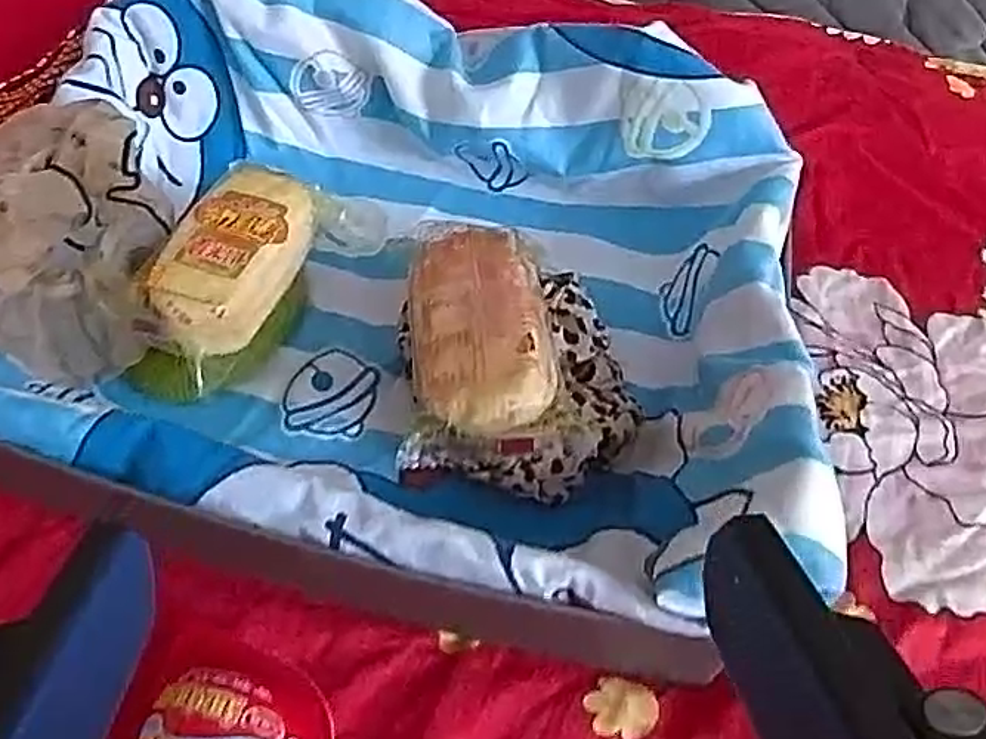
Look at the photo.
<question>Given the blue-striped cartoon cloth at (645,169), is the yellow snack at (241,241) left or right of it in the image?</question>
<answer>left</answer>
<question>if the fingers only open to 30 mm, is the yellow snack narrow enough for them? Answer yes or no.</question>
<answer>No.</answer>
